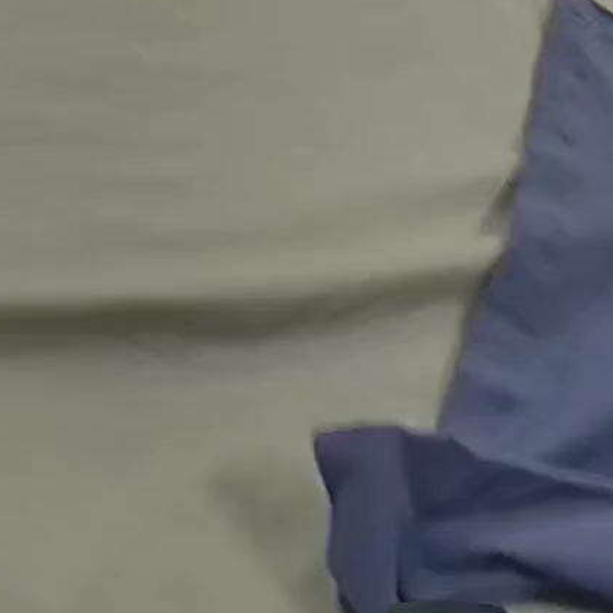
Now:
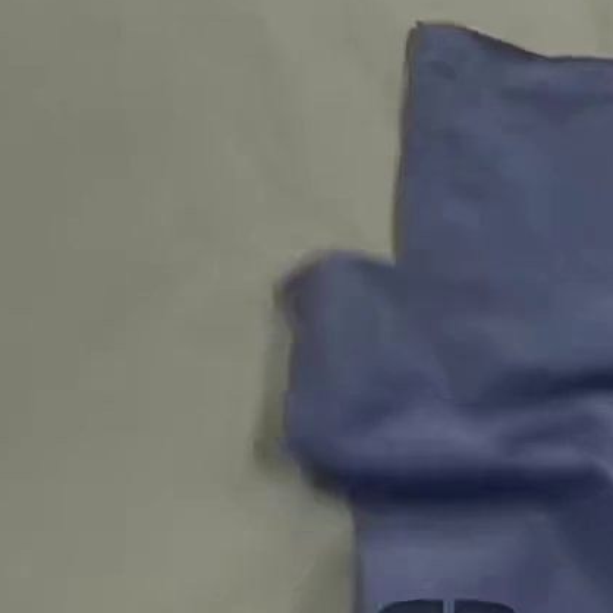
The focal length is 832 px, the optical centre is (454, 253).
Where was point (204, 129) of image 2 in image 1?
out of view
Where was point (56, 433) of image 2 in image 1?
[329, 93]
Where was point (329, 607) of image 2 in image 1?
[479, 219]
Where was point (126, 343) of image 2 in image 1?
[373, 70]
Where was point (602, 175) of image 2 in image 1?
out of view
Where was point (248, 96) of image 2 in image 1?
out of view
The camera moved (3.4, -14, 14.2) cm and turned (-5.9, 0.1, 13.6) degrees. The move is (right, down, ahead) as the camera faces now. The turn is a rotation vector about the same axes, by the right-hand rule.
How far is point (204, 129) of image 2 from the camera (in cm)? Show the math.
Same point in image 1: out of view, so can't triangulate
Depth by eye: about 29.9 cm
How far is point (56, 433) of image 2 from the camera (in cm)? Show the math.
Same point in image 1: (329, 93)
Lens distortion: too large to triangulate
Depth by eye: about 20.8 cm
